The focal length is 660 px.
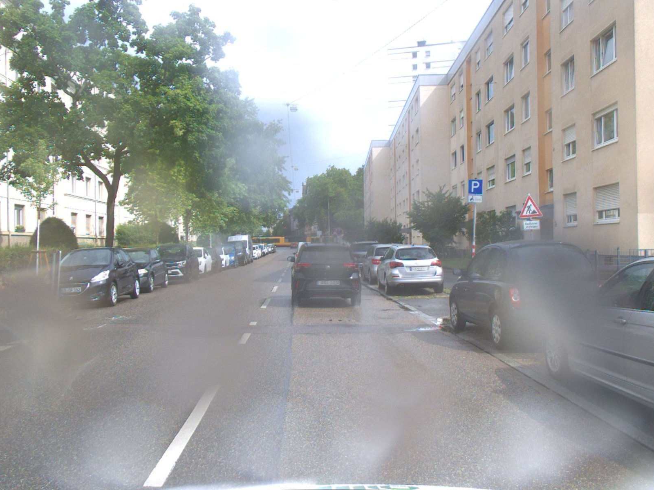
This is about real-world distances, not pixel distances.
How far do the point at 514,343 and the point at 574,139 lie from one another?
21.3m

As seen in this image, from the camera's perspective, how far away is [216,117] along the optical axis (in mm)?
29946

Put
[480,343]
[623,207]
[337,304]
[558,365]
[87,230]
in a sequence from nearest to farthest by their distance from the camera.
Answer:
[558,365] < [480,343] < [337,304] < [623,207] < [87,230]

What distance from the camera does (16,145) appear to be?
96.8ft

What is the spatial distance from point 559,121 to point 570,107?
1.48m

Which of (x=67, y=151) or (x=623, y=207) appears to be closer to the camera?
(x=623, y=207)

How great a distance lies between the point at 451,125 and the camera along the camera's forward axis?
2298 inches

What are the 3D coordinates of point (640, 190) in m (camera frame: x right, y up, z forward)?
(10.49, 1.76, 22.00)

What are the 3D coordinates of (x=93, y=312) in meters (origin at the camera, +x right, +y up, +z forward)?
(-5.49, -1.52, 15.57)

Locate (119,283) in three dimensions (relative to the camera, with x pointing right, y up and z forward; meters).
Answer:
(-5.15, -0.91, 16.43)

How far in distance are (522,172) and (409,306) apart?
858 inches

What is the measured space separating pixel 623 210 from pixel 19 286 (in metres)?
21.4

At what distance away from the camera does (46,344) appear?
9.96 m

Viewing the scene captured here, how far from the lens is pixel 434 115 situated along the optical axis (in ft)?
195

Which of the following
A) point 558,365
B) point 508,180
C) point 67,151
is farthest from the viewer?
point 508,180

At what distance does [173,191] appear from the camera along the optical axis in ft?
150

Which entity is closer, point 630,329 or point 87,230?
point 630,329

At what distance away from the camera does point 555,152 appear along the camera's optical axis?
3021cm

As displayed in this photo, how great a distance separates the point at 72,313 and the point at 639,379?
1292cm

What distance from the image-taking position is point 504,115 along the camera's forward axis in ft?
130

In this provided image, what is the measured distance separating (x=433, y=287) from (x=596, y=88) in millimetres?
11047

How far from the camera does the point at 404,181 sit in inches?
2890

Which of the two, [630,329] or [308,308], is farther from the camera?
[308,308]
